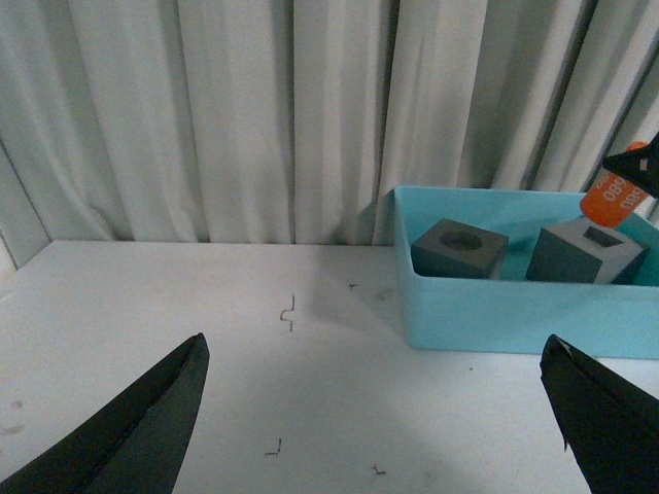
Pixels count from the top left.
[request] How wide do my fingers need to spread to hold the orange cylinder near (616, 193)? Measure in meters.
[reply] 0.042 m
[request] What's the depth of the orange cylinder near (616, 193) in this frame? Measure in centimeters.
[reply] 40.2 cm
